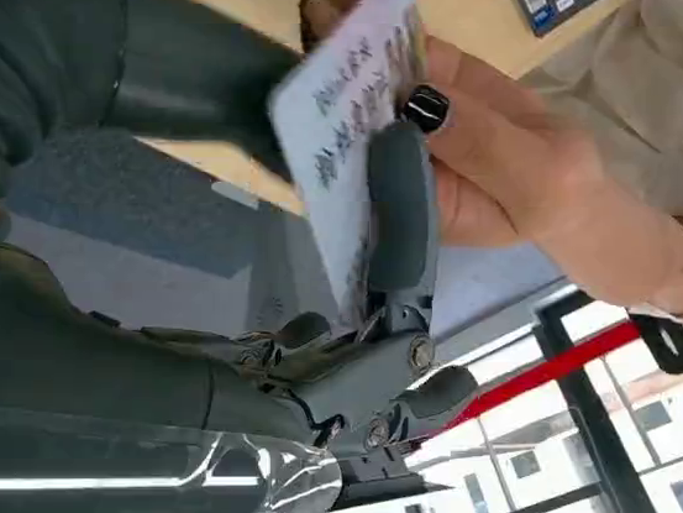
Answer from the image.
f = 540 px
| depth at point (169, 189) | 168 cm |
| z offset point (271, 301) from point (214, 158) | 86 cm |
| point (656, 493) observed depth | 280 cm |
